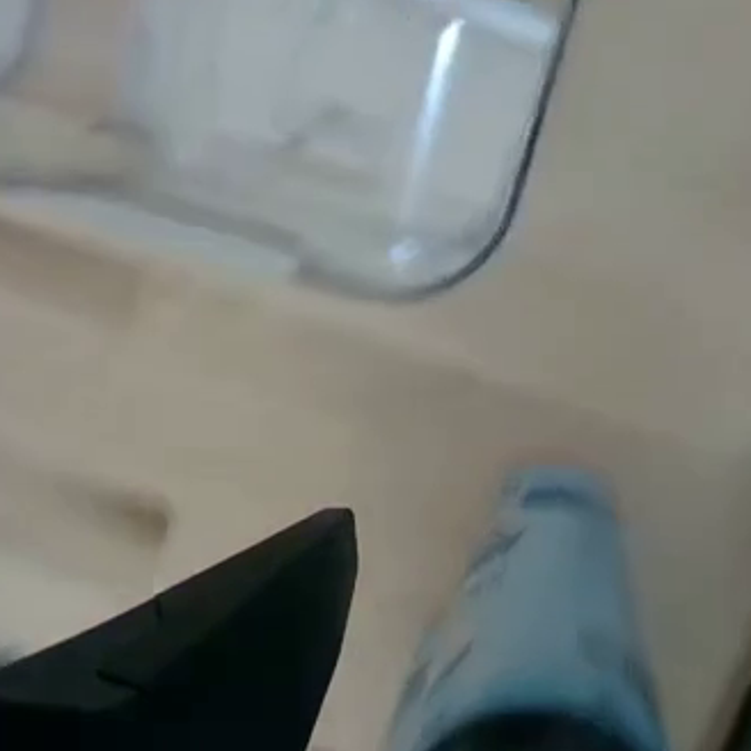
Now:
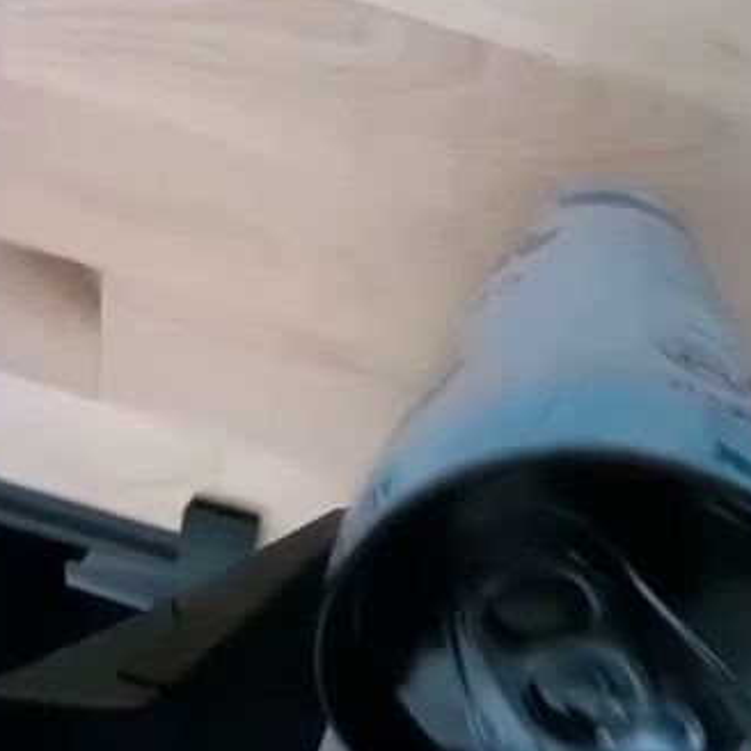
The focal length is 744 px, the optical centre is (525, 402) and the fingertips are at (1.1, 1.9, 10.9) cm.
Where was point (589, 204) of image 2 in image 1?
[544, 507]
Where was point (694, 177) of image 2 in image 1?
[618, 462]
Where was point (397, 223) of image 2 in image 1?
[406, 490]
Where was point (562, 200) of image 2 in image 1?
[524, 498]
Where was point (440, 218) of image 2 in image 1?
[438, 488]
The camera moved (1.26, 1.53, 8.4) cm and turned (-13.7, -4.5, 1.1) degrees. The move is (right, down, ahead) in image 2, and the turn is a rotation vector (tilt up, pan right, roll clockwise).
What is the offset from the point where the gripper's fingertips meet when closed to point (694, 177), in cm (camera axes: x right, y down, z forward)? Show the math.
In image 1: (618, 462)
Lens distortion: small
Without the rotation = (618, 462) rotated by (13.7, 4.5, -1.1) degrees = (679, 280)
Shift in y = 280 - 177 = 103 px
Pixels from centre = 280 - 402 = -122 px
Depth = (focal length × move down - pixels from centre × move ahead) / shift = (744 × 1.53 - (-122) × 8.4) / 103 = (1138.32 - (-1024.8)) / 103 = 2163.12 / 103 = 21.0 cm
Right of the camera = (x - centre x) × depth / focal length = (694 - 525) × 21.0 / 744 = 4.8 cm
Down from the camera = (y - centre y) × depth / focal length = (177 - 402) × 21.0 / 744 = -6.4 cm
Offset = (right, down, depth) - fingertips = (4.8, -6.4, 21.0) - (1.1, 1.9, 10.9) = (3.7, -8.3, 10.1) cm
Between the fingers? no
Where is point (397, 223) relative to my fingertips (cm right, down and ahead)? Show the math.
In image 1: (406, 490)
Lens distortion: small
Without the rotation = (406, 490) rotated by (13.7, 4.5, -1.1) degrees = (466, 313)
Shift in y = 313 - 223 = 90 px
Pixels from centre = 313 - 402 = -89 px
Depth = (focal length × move down - pixels from centre × move ahead) / shift = (744 × 1.53 - (-89) × 8.4) / 90 = (1138.32 - (-747.6)) / 90 = 1885.92 / 90 = 21.0 cm
Right of the camera = (x - centre x) × depth / focal length = (397 - 525) × 21.0 / 744 = -3.6 cm
Down from the camera = (y - centre y) × depth / focal length = (223 - 402) × 21.0 / 744 = -5.1 cm
Offset = (right, down, depth) - fingertips = (-3.6, -5.1, 21.0) - (1.1, 1.9, 10.9) = (-4.7, -7.0, 10.1) cm
Between the fingers? no
